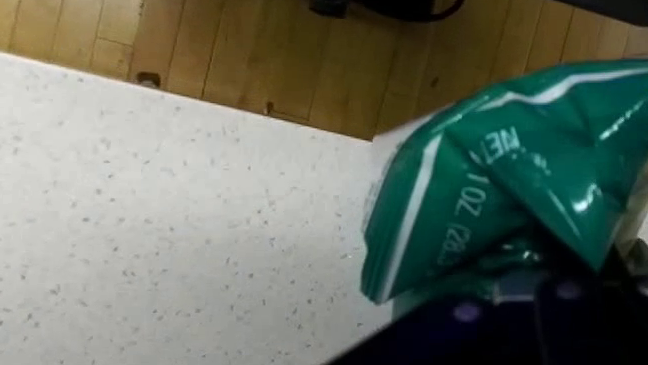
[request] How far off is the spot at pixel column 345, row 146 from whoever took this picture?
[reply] From the lens, the spot at pixel column 345, row 146 is about 39.1 centimeters away.
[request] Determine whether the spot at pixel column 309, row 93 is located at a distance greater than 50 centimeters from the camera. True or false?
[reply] True
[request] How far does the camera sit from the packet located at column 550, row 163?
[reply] From the lens, the packet located at column 550, row 163 is about 13.0 centimeters away.
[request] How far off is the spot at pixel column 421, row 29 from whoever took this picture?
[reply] Measured from the camera, the spot at pixel column 421, row 29 is 117.6 centimeters away.
